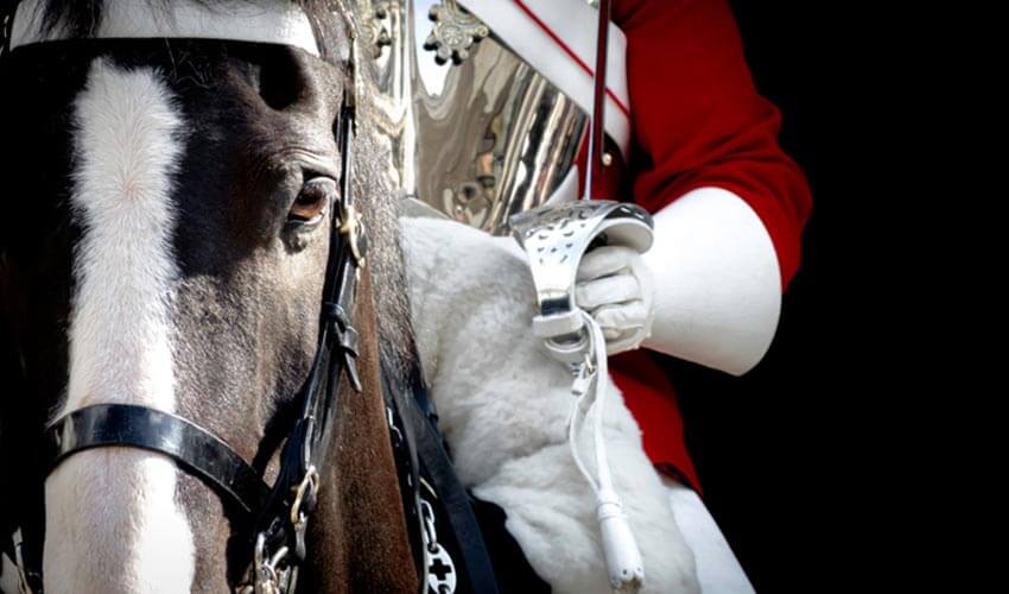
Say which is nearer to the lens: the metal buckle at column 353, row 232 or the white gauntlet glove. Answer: metal buckle
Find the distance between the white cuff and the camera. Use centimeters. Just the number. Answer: 203
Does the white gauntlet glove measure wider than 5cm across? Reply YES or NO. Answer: YES
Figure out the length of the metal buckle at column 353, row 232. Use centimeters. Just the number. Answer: 5
